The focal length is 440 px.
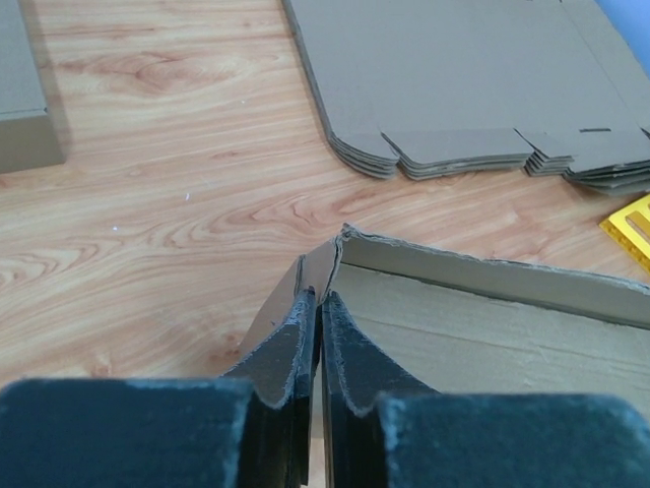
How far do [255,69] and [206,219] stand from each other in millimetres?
190

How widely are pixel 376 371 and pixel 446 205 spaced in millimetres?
403

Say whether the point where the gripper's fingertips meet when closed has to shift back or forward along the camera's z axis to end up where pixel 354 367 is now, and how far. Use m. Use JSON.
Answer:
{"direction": "back", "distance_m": 0.065}

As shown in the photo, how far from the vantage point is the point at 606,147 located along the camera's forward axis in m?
0.56

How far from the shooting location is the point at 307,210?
0.41m

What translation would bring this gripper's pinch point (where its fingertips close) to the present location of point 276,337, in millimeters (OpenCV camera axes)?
(-9, 2, -49)

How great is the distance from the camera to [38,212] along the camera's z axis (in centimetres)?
33.4

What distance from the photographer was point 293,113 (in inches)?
17.91

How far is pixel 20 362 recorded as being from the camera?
28.9 centimetres

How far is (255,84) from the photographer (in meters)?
0.46

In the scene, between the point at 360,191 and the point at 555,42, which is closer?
the point at 360,191

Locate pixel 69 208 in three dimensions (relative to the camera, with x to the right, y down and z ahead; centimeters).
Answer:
(-20.1, -2.8, 34.2)

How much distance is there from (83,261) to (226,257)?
0.11 m

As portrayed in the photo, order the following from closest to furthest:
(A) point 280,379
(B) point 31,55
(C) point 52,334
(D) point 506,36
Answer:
1. (A) point 280,379
2. (C) point 52,334
3. (B) point 31,55
4. (D) point 506,36

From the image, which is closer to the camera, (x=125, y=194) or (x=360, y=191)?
(x=125, y=194)

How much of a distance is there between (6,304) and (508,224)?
0.46 meters

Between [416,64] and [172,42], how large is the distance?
0.28m

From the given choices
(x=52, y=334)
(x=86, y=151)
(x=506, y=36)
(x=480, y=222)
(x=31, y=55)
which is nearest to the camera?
(x=52, y=334)

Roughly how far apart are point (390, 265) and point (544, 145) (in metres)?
0.41

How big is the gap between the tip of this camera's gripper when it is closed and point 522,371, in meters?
0.10

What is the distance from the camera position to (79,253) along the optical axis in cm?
33.0

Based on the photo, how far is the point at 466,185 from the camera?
48.5 cm

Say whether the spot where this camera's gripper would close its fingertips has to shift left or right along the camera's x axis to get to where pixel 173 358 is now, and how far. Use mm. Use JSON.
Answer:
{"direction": "left", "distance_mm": 109}

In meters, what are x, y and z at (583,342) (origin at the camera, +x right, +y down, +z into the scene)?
(0.123, 0.047, 0.208)

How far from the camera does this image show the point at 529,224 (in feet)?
1.60

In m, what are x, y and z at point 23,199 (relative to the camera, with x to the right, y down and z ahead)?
(-0.232, -0.034, 0.335)

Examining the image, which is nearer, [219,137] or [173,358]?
[173,358]
